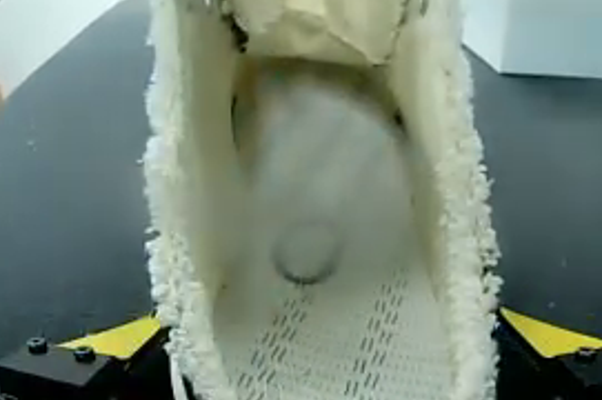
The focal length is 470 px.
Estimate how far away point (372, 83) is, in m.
0.17
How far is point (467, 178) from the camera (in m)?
0.10
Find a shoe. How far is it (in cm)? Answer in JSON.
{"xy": [374, 247], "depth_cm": 14.1}
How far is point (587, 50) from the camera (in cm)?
35.2
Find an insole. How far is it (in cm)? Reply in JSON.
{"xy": [334, 350], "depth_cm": 11.0}
